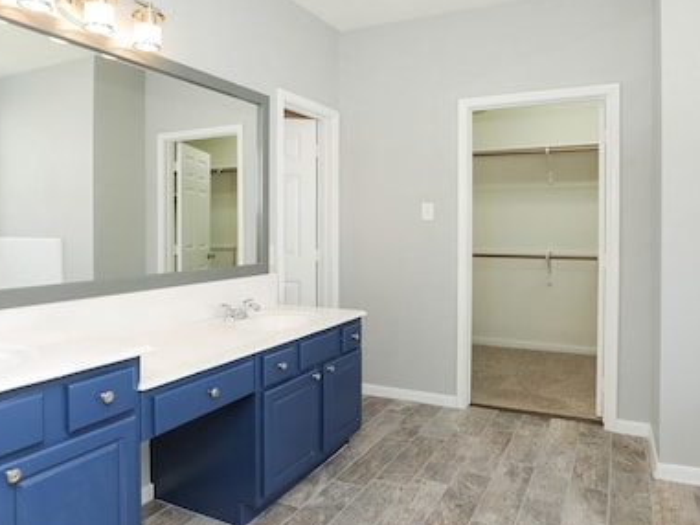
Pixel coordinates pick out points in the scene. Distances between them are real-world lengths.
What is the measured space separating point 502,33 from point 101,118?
2596 millimetres

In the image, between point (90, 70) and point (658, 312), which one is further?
point (658, 312)

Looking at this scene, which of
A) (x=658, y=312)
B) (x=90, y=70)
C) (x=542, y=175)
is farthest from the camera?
(x=542, y=175)

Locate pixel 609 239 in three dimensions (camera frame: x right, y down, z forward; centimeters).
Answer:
(156, -15, 332)

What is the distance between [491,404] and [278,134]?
2336 millimetres

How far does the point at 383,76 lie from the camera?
3.80 m

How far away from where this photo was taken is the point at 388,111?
3808 millimetres

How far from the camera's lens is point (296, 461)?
2.51 metres

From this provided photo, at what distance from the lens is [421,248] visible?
12.4 feet

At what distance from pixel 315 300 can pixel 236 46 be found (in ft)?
6.10

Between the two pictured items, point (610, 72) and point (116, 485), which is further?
point (610, 72)

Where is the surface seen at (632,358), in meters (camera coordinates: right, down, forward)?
(1.68, 0.57, 3.32)

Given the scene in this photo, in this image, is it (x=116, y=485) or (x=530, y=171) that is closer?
(x=116, y=485)

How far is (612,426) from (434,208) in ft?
5.66

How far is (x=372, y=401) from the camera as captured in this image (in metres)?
3.90

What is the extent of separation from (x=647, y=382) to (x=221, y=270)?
2566 millimetres

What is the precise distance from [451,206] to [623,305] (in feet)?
3.94

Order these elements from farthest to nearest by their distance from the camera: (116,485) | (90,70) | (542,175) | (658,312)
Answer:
1. (542,175)
2. (658,312)
3. (90,70)
4. (116,485)

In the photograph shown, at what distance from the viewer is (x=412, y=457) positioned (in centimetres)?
296

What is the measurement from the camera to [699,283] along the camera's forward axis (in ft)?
8.73

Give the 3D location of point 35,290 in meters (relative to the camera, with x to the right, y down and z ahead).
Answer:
(-1.11, 0.10, 1.85)

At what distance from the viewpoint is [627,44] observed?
3.18 metres

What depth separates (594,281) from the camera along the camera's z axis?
5.11 metres
